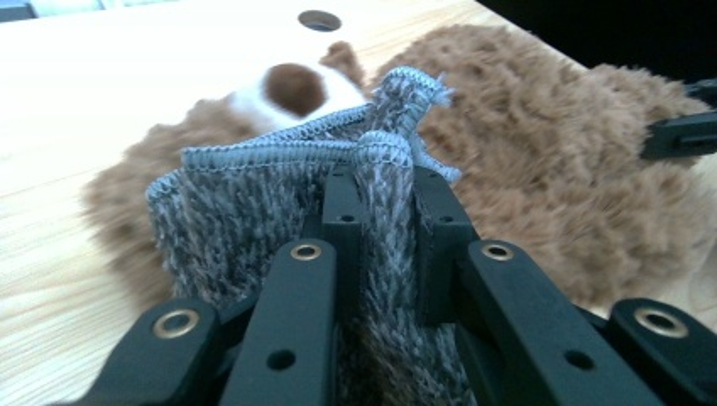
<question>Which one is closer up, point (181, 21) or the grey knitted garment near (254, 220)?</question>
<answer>grey knitted garment near (254, 220)</answer>
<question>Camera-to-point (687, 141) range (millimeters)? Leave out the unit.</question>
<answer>205</answer>
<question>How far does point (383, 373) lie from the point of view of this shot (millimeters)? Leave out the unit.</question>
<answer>91</answer>
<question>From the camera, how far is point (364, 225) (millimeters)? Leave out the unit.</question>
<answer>92</answer>
